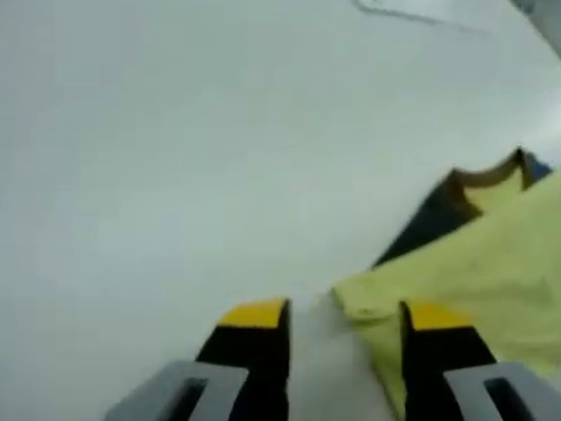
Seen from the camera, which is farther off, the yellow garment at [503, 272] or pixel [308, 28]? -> pixel [308, 28]
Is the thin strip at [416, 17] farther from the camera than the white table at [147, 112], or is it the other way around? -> the thin strip
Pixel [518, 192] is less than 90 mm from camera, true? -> no
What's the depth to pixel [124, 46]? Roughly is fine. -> about 205 mm
